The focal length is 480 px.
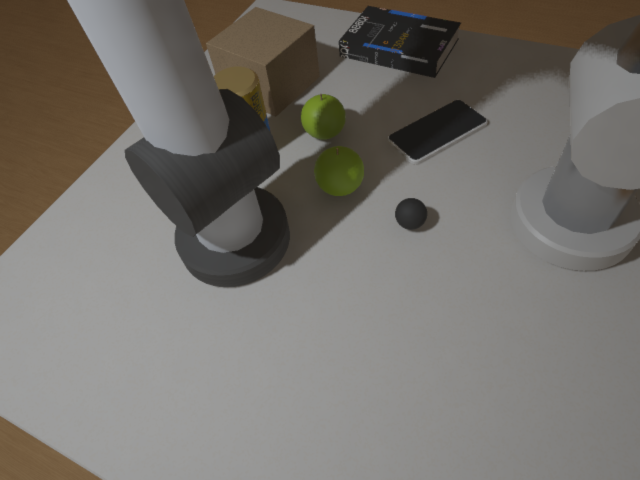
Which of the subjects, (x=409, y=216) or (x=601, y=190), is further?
(x=409, y=216)

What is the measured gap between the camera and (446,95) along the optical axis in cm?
75.2

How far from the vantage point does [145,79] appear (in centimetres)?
38.8

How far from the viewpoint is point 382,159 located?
68.2cm

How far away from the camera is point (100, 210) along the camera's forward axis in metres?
0.674

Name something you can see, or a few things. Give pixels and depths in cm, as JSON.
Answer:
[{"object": "ball", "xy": [411, 213], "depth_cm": 57.5}, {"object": "book", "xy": [400, 40], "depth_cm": 79.9}]

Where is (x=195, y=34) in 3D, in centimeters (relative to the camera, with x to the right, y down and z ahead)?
(-10.5, -17.3, 40.3)

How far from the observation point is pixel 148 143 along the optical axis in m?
0.451

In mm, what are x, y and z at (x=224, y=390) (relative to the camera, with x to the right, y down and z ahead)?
(-101, 159, 505)

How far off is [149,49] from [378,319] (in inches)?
13.79

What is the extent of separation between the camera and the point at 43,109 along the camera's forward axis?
193.3cm

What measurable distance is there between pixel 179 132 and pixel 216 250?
0.582ft

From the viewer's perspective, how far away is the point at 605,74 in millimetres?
415

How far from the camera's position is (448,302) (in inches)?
21.31

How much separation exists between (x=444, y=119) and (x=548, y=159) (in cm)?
15.5

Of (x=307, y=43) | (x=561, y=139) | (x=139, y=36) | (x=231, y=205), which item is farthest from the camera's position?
(x=307, y=43)

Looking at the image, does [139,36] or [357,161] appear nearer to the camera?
[139,36]

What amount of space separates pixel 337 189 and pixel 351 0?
1.913 metres
